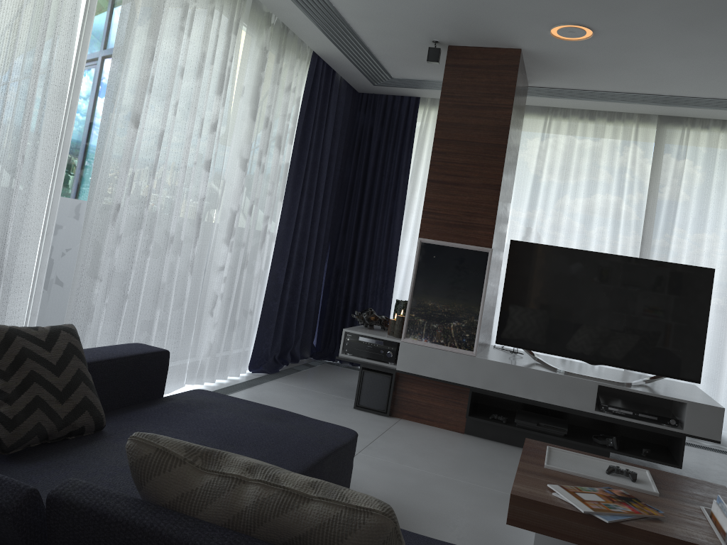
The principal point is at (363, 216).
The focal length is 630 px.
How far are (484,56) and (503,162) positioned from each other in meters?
0.74

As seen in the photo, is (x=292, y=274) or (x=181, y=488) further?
(x=292, y=274)

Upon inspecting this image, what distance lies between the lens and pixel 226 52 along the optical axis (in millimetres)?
3827

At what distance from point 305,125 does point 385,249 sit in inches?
56.0

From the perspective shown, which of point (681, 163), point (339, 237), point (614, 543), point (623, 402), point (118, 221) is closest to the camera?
point (614, 543)

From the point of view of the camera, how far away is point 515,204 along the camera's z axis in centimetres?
555

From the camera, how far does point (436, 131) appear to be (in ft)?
14.1

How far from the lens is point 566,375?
12.5ft

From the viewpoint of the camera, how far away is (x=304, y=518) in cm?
91

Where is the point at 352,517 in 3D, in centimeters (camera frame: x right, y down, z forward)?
(-2, 43, 89)

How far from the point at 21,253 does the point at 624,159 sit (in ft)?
14.8

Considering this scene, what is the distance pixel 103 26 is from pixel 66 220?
1.00 metres

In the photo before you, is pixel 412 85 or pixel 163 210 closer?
pixel 163 210

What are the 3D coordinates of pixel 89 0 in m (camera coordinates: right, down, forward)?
(-1.30, -1.03, 2.97)

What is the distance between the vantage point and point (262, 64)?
4.23 m

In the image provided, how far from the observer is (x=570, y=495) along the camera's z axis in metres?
2.10

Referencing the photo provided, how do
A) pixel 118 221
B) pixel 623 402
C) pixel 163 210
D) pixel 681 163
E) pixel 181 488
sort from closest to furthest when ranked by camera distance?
pixel 181 488, pixel 118 221, pixel 163 210, pixel 623 402, pixel 681 163

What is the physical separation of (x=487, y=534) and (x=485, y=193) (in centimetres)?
218

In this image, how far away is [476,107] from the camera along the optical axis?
4.23 m

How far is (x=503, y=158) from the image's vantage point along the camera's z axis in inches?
163

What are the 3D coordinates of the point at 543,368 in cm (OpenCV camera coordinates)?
(114, 96, 397)

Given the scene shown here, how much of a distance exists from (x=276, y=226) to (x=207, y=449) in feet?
12.7

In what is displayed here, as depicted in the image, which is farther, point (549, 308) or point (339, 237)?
point (339, 237)
